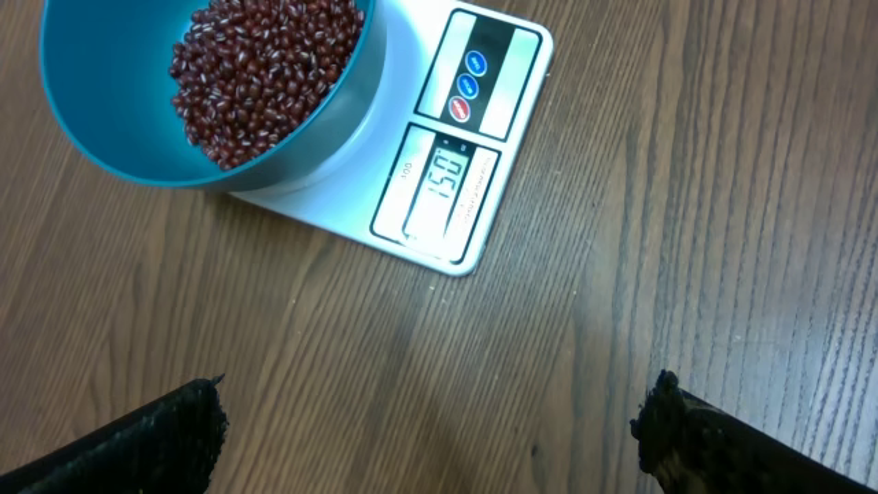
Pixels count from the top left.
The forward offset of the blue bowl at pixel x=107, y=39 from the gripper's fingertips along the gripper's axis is 18.6 centimetres.
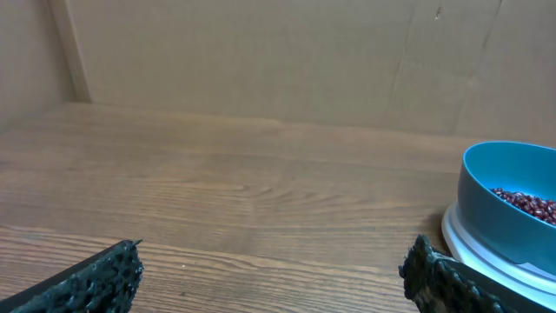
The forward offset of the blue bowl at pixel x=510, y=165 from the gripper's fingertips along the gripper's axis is 22.7 centimetres.
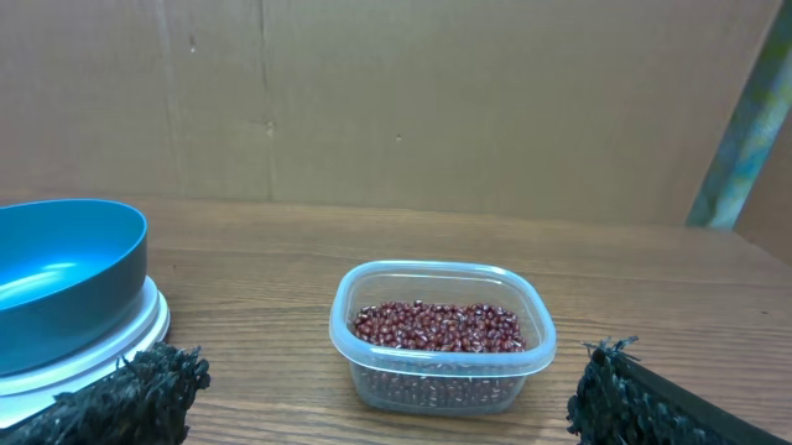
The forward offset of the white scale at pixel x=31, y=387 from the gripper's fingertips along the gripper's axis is 12.0 centimetres.
